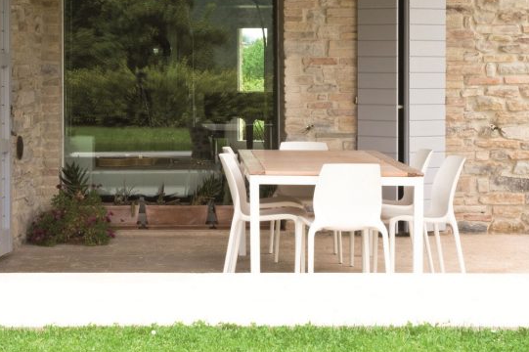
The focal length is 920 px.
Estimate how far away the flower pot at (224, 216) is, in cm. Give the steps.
Endpoints: (223, 204), (223, 229)
Actual size ≈ 23.1 cm
Size in pixels = 229 - 204 = 25 px
Distance from the camera = focal length × actual size / size in pixels = 920 × 23.1 / 25 = 850.1 cm
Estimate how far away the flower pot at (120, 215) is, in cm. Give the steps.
Endpoints: (105, 207), (139, 207)
Actual size ≈ 31.8 cm
Size in pixels = 139 - 105 = 34 px
Distance from the camera = focal length × actual size / size in pixels = 920 × 31.8 / 34 = 860.5 cm
